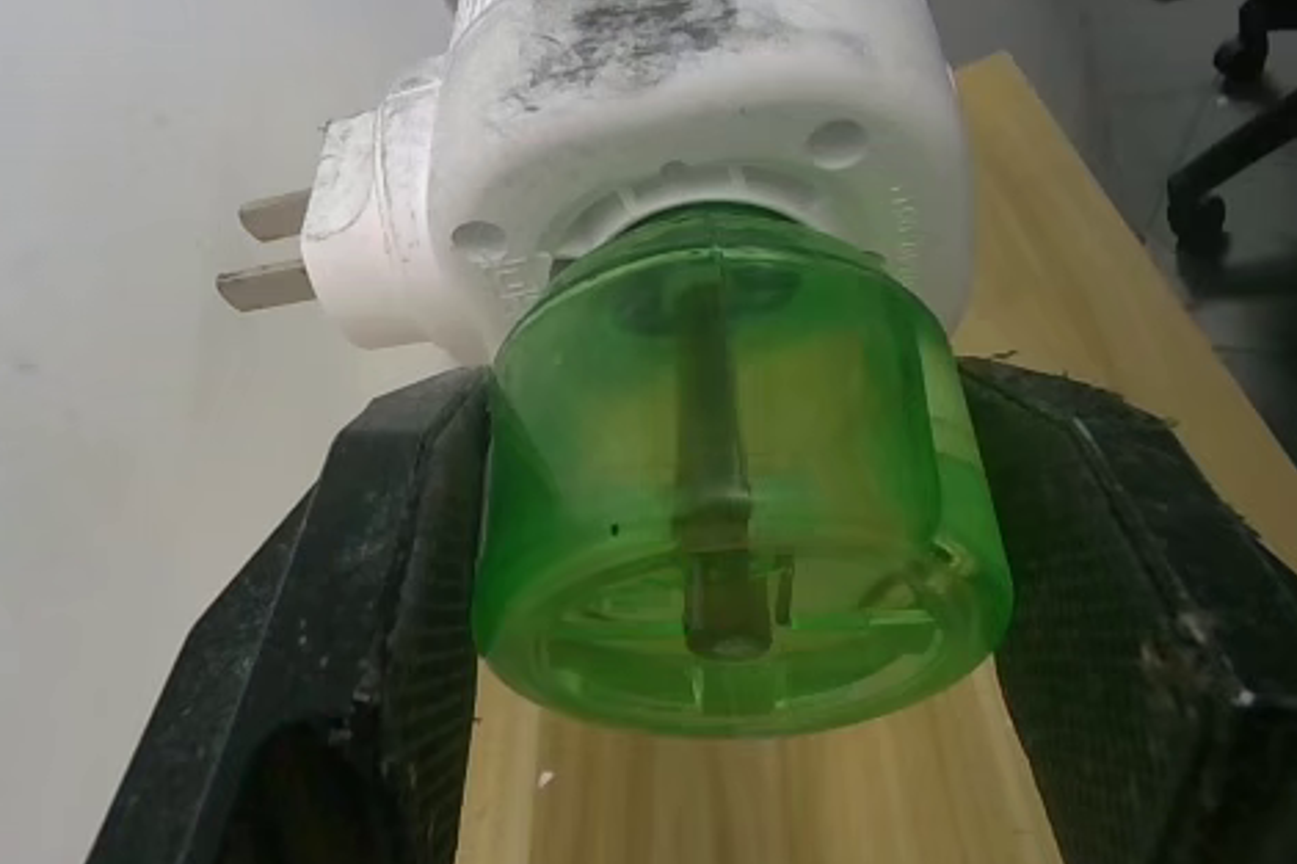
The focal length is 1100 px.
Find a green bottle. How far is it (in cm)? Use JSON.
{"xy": [743, 534], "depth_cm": 7.1}
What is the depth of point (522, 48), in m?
0.099
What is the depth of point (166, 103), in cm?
39.4
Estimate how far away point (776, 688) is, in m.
0.088
